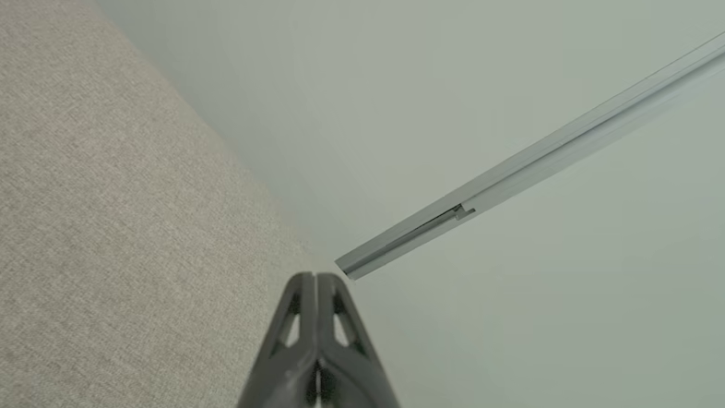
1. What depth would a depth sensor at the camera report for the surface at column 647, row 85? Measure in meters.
0.709
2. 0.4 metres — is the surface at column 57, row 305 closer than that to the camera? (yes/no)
yes
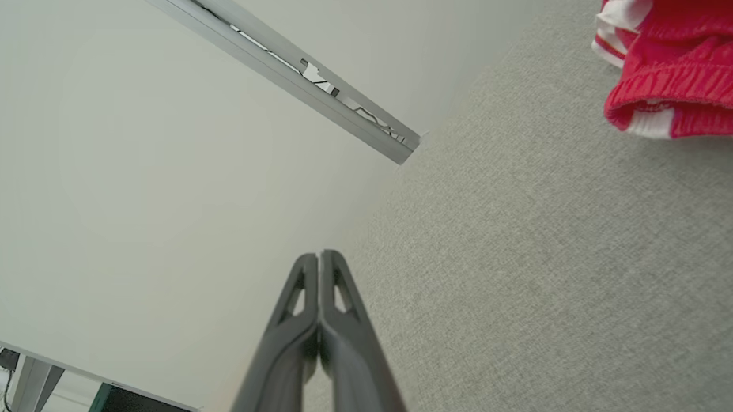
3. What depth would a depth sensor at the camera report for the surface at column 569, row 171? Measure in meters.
0.237
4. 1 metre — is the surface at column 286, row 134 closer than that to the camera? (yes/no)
yes
